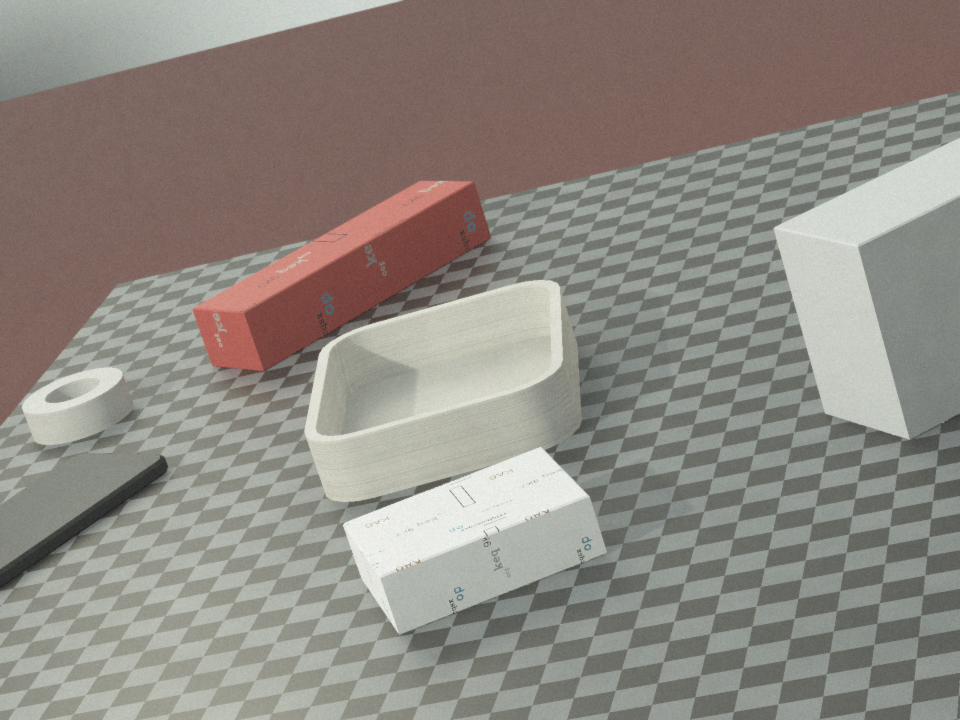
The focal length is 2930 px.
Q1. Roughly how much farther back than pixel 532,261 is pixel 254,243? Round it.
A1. Just about 3.2 meters.

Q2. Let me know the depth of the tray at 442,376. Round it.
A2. The camera is 1.5 meters from the tray at 442,376.

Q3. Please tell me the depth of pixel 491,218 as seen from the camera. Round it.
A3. Maybe 1.8 meters.

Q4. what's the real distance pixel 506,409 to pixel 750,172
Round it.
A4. 0.4 meters or so.

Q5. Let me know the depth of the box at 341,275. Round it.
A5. About 1.6 meters.

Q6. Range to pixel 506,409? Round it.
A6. 1.4 meters, roughly.

